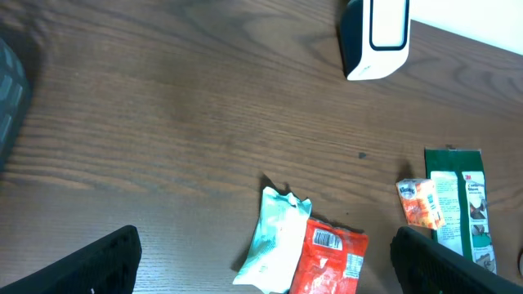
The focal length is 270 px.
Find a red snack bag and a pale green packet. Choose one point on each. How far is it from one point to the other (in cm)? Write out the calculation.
Red snack bag: pixel (335, 246), depth ≈ 36.5 cm
Pale green packet: pixel (267, 269), depth ≈ 33.7 cm
Gap in the image plane ≈ 9.6 cm
Depth gap = 36.5 − 33.7 = 2.8 cm
Total distance = √(gap in the image plane² + depth gap²) = √(9.6² + 2.8²) = 10.0 cm
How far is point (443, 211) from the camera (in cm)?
45.7
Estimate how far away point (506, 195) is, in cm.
53.0
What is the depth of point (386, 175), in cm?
44.3
